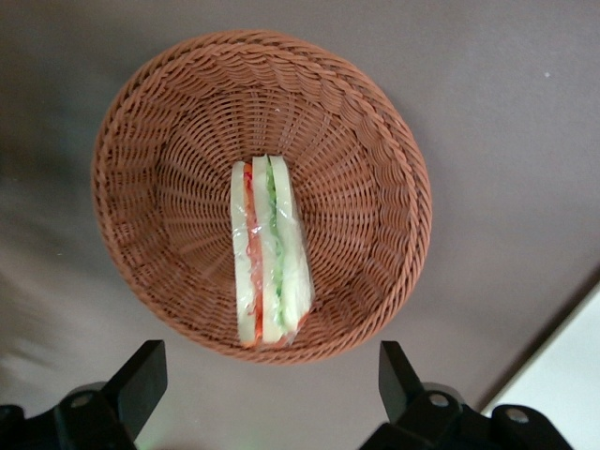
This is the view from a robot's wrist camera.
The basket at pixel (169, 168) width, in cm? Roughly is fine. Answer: That'd be about 29 cm.
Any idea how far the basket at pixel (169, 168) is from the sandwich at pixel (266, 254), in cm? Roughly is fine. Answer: ~15 cm
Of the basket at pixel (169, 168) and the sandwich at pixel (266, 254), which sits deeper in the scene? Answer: The basket is the farther one.
